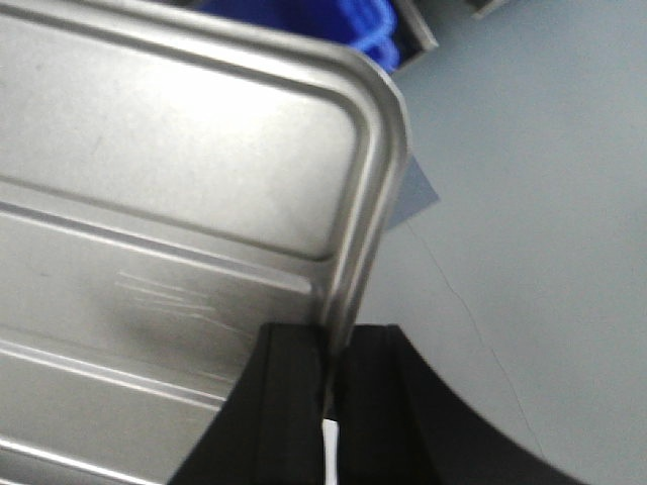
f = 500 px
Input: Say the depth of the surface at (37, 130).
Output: about 115 millimeters
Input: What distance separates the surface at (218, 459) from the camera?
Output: about 66 millimeters
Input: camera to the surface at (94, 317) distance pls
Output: about 104 millimeters
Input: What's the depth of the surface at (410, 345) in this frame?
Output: about 97 millimeters
